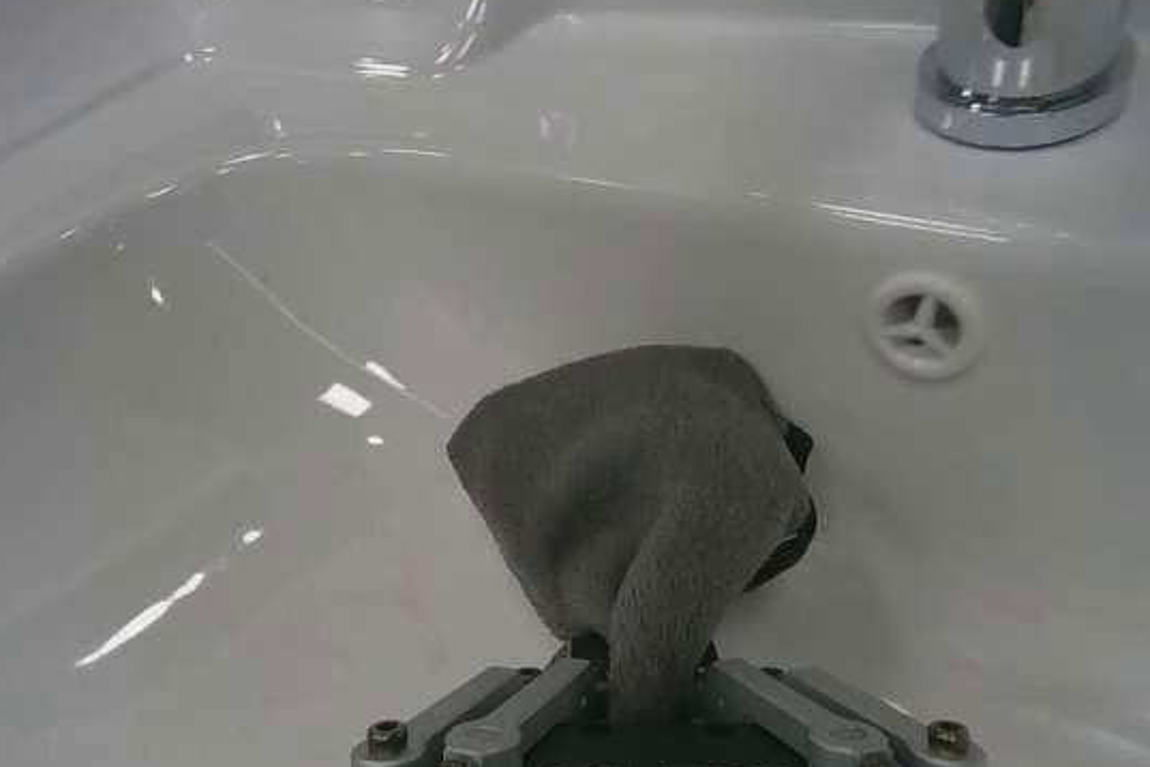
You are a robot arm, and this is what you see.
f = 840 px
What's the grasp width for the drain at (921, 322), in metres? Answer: 0.026 metres
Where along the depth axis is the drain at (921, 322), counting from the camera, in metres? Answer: 0.200 metres
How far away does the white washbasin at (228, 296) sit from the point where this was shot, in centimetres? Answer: 29.8 centimetres
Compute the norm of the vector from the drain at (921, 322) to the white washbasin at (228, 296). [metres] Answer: 0.233 metres
